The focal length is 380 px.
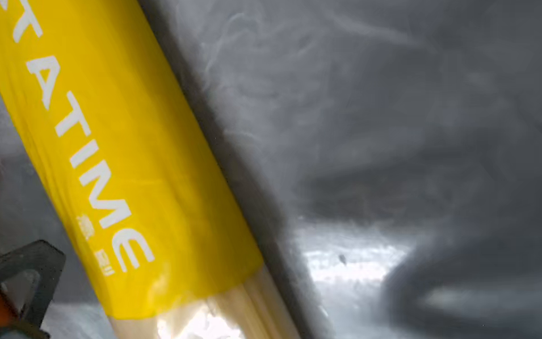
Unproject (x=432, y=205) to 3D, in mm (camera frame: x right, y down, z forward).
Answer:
(36, 8, 91)

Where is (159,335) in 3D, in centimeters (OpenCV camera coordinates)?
(-3.4, 4.7, 11.1)

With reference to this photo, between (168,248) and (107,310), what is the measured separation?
44 mm

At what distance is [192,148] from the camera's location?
10.8 cm

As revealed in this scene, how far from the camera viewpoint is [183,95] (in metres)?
0.12

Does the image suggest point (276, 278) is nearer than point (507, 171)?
No

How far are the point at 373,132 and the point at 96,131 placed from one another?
73 millimetres

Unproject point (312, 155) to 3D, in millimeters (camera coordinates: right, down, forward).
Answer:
(10, -3, 102)

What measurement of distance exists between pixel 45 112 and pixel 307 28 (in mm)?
79

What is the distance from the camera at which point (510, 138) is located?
8.0 cm

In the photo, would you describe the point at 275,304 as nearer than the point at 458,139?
No

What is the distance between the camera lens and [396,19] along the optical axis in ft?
0.27

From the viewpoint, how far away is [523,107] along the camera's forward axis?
78mm

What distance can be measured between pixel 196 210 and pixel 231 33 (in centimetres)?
4.6

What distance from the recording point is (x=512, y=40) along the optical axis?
76mm

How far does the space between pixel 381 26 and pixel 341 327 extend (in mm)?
78

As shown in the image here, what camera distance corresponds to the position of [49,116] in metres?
0.11

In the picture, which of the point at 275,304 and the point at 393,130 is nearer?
the point at 393,130

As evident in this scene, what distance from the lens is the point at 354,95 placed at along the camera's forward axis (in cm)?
9.2

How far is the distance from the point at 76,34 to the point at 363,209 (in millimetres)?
87

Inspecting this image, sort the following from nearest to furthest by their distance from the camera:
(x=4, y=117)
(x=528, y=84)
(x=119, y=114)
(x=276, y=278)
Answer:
1. (x=528, y=84)
2. (x=119, y=114)
3. (x=276, y=278)
4. (x=4, y=117)

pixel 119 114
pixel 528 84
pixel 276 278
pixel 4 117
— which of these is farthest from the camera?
pixel 4 117

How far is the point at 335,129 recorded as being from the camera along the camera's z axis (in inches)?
3.81
